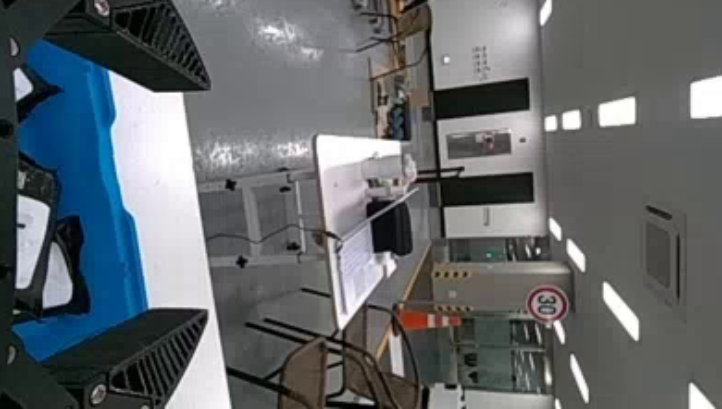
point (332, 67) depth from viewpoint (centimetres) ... 349.4
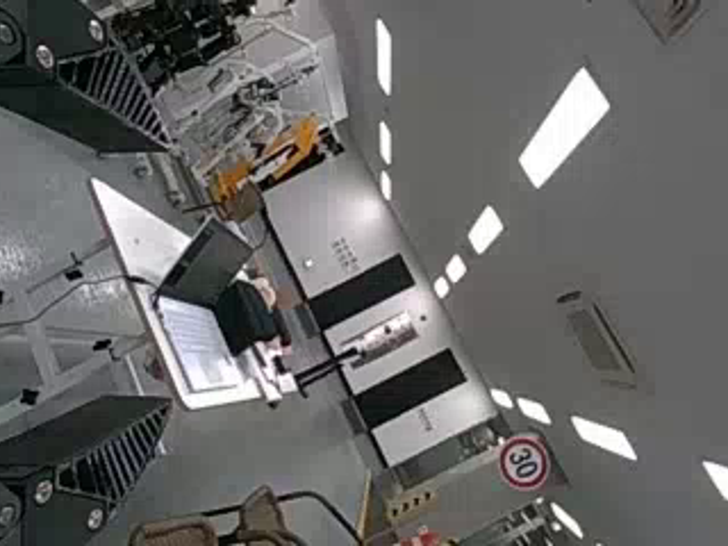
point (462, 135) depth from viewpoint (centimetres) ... 487.8
